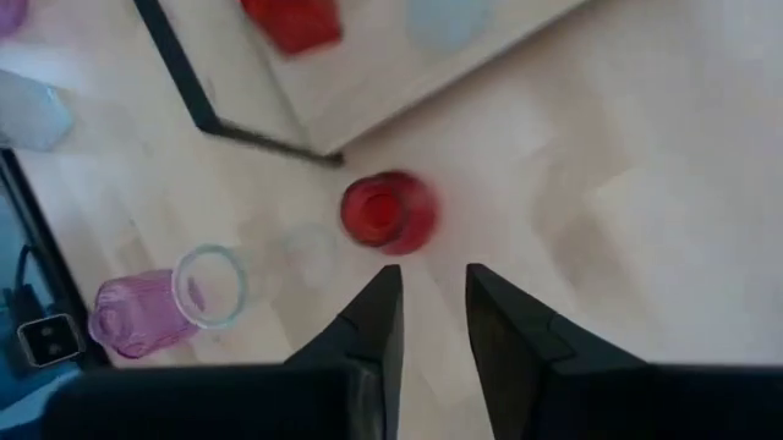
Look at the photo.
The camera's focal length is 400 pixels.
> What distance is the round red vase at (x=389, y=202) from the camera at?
23.7 centimeters.
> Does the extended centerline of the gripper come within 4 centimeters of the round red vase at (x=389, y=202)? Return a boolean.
True
